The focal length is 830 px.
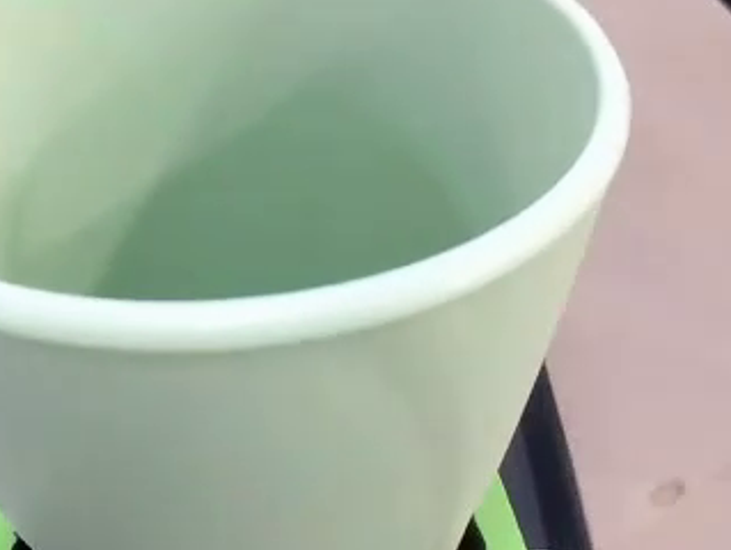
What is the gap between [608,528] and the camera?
0.311 m

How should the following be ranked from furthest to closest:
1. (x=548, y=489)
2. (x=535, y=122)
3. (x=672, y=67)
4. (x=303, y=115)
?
(x=672, y=67) → (x=548, y=489) → (x=303, y=115) → (x=535, y=122)

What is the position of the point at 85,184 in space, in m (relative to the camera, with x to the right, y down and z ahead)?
(-0.041, -0.013, 0.116)

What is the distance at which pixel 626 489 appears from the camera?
1.065ft

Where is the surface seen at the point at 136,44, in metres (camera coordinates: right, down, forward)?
(-0.031, -0.032, 0.108)

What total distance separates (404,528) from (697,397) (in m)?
0.314

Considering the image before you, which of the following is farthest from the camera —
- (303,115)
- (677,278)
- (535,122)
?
(677,278)

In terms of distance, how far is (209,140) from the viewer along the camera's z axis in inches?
4.79

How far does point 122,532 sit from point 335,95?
68 mm

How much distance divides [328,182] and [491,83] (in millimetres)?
35

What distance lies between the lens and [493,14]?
95 millimetres

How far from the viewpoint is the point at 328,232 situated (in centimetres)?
13.0

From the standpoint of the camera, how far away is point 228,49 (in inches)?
4.46

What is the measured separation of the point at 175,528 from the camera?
0.236ft

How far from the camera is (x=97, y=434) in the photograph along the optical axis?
6.1 centimetres

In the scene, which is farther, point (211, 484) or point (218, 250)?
point (218, 250)

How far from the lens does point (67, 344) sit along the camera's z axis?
5.2 centimetres

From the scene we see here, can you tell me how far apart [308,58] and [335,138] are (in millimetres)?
13

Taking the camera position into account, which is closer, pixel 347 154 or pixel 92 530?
pixel 92 530

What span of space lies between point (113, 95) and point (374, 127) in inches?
1.46

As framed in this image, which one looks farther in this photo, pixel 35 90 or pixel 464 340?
pixel 35 90

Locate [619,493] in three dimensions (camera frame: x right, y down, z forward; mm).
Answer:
(105, 88, 322)

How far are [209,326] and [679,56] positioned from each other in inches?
24.60
